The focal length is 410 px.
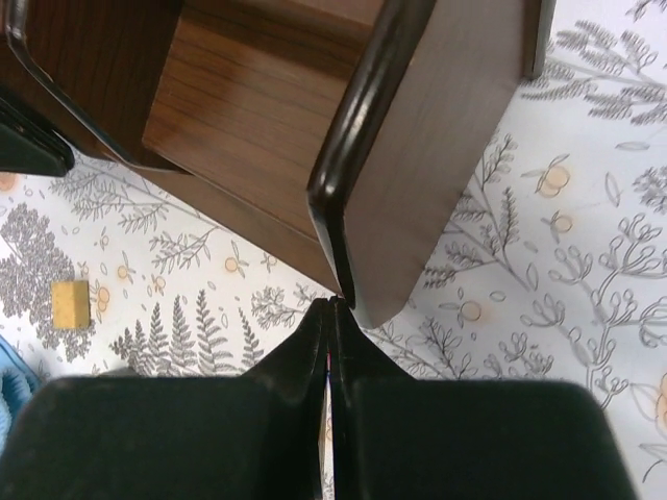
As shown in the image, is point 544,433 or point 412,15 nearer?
point 544,433

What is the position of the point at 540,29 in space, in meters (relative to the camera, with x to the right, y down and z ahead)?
(0.071, -0.077, 0.139)

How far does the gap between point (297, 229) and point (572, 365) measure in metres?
0.136

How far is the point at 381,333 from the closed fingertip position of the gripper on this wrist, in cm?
6.6

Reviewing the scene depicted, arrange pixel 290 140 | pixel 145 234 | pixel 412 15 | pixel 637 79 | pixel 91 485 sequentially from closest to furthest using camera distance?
pixel 91 485 < pixel 412 15 < pixel 290 140 < pixel 637 79 < pixel 145 234

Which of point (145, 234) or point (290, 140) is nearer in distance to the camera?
point (290, 140)

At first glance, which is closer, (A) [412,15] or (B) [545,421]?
(B) [545,421]

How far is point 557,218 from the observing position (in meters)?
0.176

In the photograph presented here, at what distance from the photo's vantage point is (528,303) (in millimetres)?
181

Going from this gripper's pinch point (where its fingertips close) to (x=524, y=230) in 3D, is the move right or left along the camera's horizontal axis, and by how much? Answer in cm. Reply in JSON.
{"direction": "right", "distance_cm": 8.6}

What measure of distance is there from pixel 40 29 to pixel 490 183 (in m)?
0.171

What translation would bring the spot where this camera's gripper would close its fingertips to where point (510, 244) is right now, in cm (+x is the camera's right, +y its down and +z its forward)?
(8.1, -2.4, 3.4)

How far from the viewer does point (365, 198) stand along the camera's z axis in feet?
0.268

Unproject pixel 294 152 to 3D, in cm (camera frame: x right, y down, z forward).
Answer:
(-1.2, -3.0, 12.1)

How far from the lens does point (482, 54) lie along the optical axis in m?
0.106

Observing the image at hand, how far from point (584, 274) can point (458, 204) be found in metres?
0.061

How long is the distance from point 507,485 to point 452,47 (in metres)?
0.084

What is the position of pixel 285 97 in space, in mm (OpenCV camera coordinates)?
(-15, -47, 122)

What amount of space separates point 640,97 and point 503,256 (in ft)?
0.272

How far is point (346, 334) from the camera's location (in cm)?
10.5

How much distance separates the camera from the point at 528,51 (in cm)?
15.3

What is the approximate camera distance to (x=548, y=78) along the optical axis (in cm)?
17.7

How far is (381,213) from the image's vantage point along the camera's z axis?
96mm

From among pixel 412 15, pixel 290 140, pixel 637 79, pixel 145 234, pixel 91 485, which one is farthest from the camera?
pixel 145 234

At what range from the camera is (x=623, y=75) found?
0.546 feet

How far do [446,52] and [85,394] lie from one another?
3.37 inches

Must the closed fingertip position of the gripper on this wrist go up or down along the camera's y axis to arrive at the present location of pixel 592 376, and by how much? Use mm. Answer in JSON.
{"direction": "down", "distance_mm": 33}
